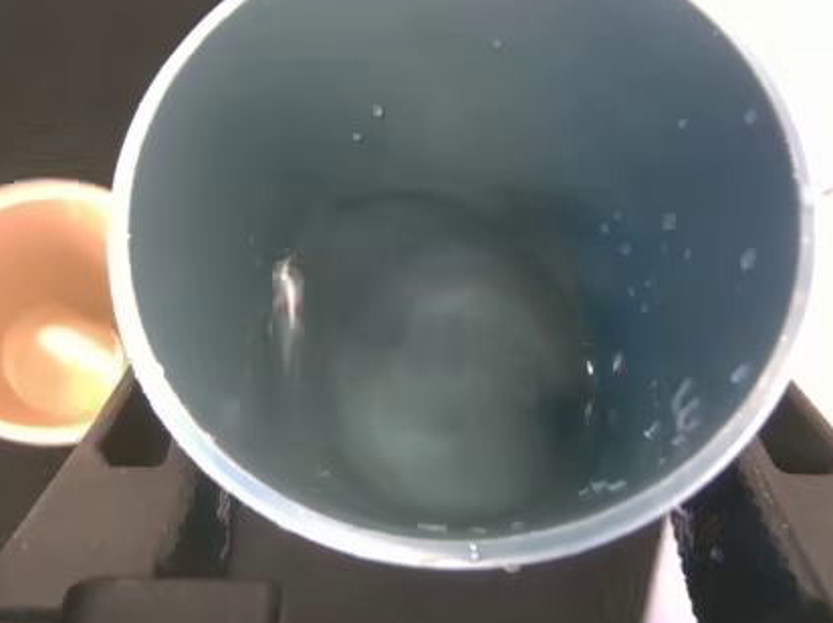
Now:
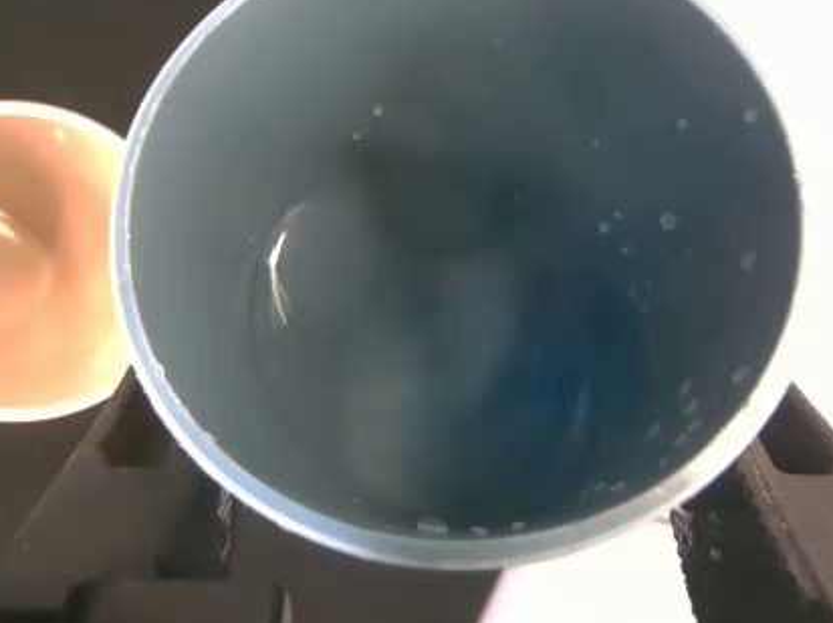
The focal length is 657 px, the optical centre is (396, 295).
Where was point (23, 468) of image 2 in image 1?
hidden
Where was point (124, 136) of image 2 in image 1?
hidden
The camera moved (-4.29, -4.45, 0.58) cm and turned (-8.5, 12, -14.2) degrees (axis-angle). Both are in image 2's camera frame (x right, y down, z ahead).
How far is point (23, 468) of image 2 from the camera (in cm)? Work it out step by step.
Match in image 1: hidden, so can't triangulate
Depth by eye ≈ 25.1 cm
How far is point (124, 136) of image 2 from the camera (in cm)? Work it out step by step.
Match in image 1: hidden, so can't triangulate
Depth by eye ≈ 27.3 cm
